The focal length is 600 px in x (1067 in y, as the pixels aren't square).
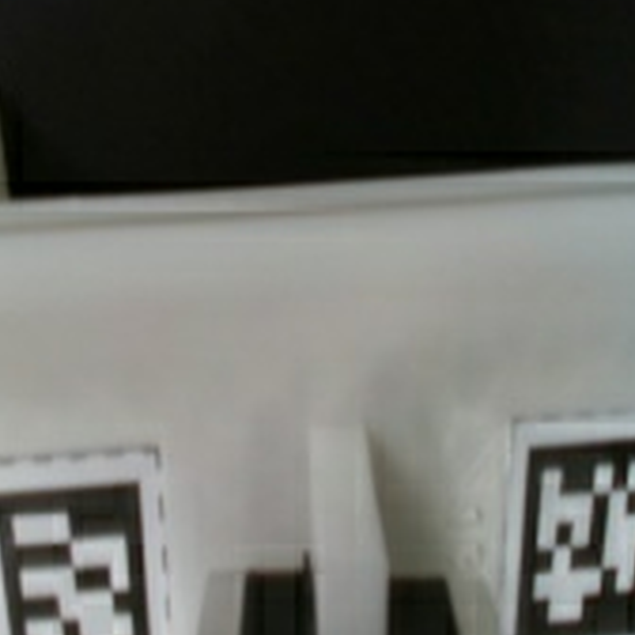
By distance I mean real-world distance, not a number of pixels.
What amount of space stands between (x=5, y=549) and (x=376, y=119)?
90 millimetres

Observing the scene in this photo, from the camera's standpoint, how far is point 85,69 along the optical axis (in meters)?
0.127

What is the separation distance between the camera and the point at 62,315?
0.223ft

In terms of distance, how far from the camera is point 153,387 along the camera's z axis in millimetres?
71

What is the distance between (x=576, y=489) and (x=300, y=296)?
39 mm

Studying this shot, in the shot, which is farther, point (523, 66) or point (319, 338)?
point (523, 66)

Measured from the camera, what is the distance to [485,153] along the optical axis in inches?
5.43

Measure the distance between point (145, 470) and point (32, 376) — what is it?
0.014m

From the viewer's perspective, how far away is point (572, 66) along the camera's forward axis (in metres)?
0.135

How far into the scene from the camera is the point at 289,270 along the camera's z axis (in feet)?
0.226

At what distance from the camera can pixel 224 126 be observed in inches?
5.18

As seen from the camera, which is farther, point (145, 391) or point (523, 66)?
point (523, 66)

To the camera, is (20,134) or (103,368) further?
(20,134)

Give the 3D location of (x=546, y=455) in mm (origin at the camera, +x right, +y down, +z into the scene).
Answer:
(29, 10, 76)

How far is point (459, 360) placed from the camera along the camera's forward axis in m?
0.073

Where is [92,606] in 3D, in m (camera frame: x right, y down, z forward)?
(-0.029, 0.021, 0.077)

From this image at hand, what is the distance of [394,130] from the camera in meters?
0.135

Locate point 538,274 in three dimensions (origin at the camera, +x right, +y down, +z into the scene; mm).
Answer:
(26, -3, 71)

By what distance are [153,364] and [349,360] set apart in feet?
0.077
